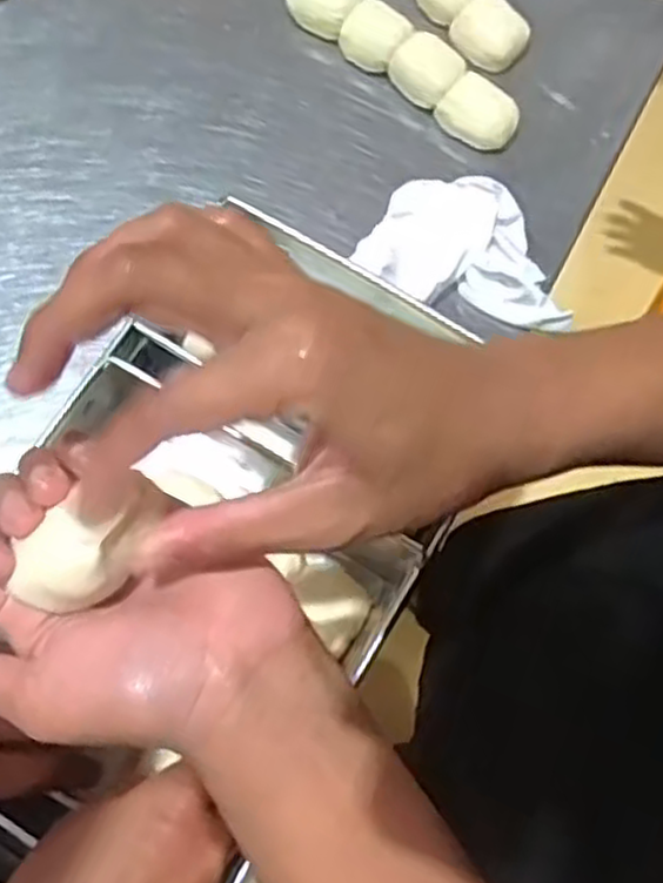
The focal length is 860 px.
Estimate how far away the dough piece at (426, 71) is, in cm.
63.0
